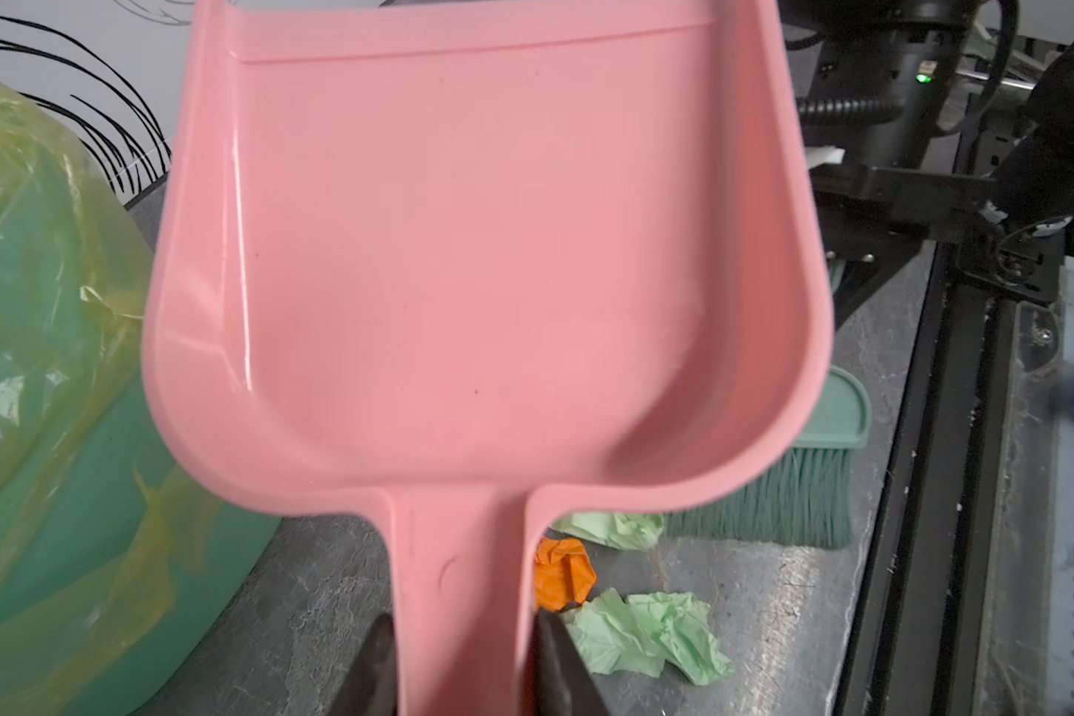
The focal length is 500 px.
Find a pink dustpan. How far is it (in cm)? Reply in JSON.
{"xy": [492, 304], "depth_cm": 12.5}
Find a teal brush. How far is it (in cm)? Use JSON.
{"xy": [794, 506], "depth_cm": 33.3}
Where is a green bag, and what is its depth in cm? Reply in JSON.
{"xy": [1, 561], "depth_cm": 15.9}
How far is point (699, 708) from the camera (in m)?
0.29
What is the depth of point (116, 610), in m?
0.15
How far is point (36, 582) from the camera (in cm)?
17.2
